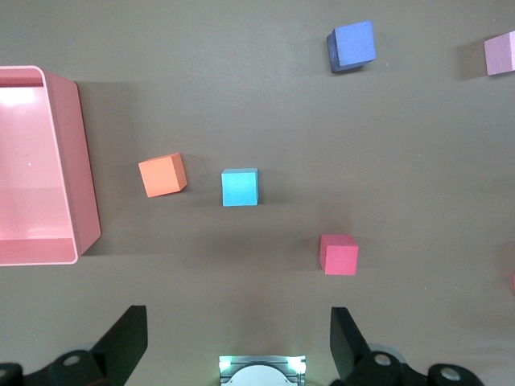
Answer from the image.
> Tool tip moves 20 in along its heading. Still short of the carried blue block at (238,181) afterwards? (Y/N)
N
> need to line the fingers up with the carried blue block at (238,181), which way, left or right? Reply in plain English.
To line up with the carried blue block at (238,181), the gripper must shift left.
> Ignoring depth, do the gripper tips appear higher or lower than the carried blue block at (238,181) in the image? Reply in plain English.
The gripper tips are lower in the image.
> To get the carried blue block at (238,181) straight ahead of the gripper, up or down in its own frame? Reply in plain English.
To aim directly at the carried blue block at (238,181), the end effector must shift, in its own frame, up.
